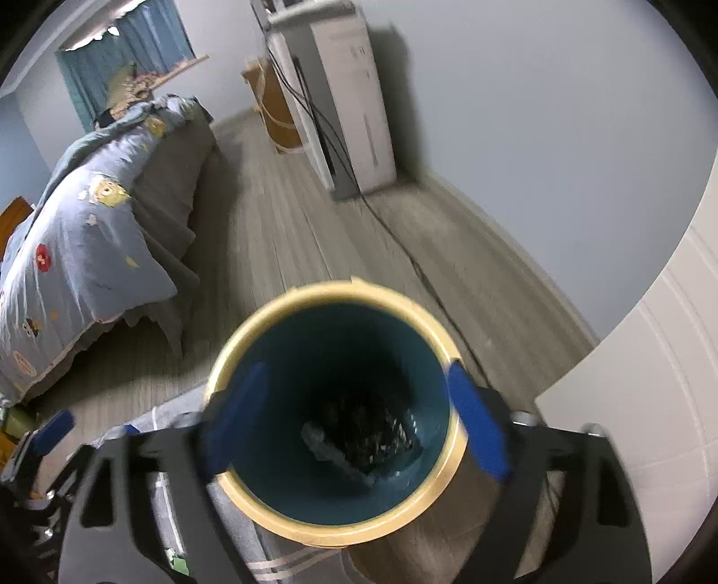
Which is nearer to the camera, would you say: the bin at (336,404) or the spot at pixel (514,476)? The spot at pixel (514,476), it seems.
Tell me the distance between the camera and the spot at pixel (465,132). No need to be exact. That's 489 millimetres.
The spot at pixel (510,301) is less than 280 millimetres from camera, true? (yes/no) no
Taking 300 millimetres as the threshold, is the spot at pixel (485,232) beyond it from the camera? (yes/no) yes
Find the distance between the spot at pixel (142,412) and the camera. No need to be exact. 545 millimetres, roughly.
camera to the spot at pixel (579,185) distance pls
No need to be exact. I'd say 281 millimetres.
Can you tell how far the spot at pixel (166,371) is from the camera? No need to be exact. 610 millimetres, roughly.
